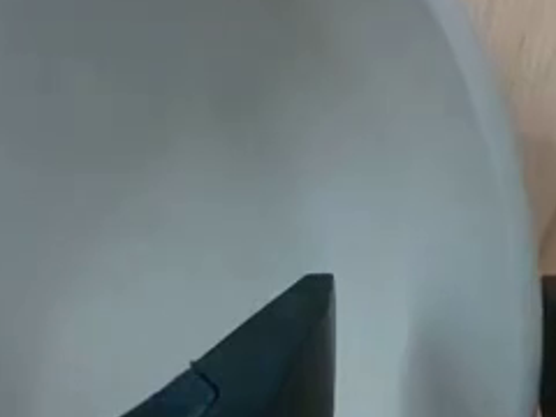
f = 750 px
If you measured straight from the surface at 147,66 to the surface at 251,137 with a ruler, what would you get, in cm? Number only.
2.5
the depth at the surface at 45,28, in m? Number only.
0.155
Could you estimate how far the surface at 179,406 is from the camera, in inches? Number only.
2.7
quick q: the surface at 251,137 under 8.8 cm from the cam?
No
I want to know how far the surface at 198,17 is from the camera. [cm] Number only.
14.4
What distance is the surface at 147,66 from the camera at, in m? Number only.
0.152
